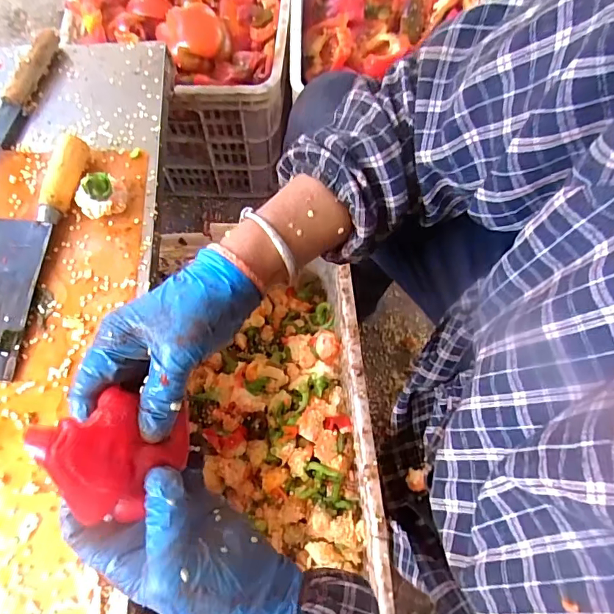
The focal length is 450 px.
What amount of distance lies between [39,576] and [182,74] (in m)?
0.70

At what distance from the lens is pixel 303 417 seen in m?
0.55

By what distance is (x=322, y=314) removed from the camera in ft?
2.25

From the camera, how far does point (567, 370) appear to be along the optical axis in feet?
0.76

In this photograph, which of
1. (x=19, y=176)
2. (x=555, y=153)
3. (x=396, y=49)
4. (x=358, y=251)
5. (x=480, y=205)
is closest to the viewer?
(x=555, y=153)

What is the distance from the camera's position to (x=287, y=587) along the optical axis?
268 millimetres

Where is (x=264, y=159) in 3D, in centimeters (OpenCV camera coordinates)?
(-8.1, -27.6, 85.7)

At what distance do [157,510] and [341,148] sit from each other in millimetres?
260

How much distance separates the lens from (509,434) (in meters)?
0.27

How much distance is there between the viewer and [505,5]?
0.30 meters

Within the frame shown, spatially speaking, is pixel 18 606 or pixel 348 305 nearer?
pixel 18 606

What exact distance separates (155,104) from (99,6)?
1.144 ft

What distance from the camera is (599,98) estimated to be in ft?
0.69

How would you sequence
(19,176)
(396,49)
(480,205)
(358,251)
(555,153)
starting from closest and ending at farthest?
(555,153) → (480,205) → (358,251) → (19,176) → (396,49)

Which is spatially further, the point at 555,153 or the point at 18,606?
the point at 18,606

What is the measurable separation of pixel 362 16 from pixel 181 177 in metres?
0.45

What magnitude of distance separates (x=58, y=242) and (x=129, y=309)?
25.5 centimetres

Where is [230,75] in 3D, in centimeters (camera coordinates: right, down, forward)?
(-12.1, -36.2, 71.5)

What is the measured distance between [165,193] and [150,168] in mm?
457

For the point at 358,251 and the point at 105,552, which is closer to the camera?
the point at 105,552

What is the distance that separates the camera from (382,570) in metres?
0.46

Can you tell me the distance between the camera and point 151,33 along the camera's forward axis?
75.5 cm

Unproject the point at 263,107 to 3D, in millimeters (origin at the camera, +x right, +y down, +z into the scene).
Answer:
(-72, -322, 737)
